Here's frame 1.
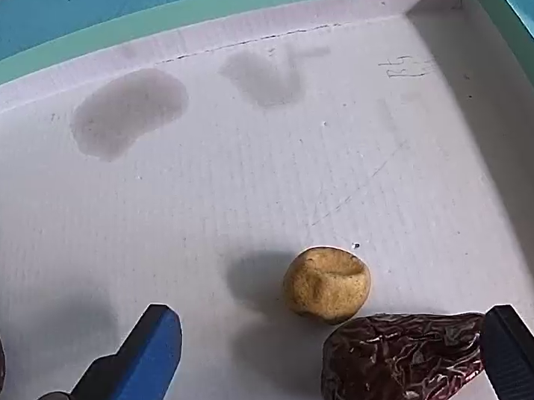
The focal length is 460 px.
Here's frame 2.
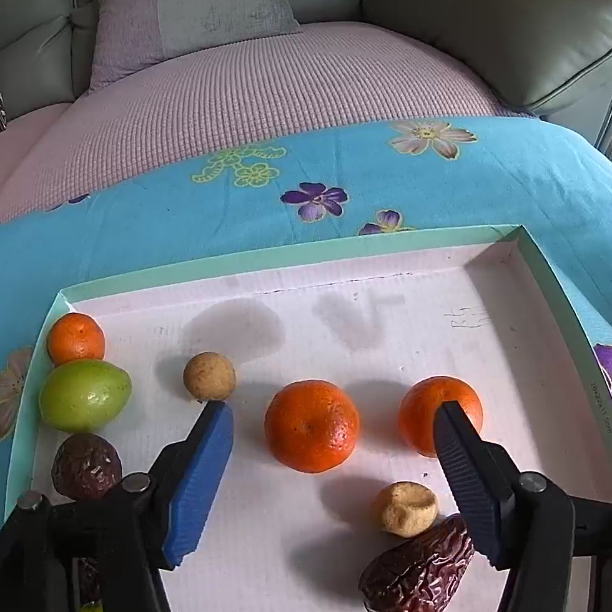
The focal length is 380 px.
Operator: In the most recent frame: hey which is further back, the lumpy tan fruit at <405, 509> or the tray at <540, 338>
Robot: the tray
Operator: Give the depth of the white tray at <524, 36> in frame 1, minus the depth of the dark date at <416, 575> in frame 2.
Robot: 66 mm
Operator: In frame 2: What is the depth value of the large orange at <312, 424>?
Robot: ~142 mm
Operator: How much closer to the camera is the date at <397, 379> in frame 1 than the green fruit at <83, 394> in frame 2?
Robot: 42 mm
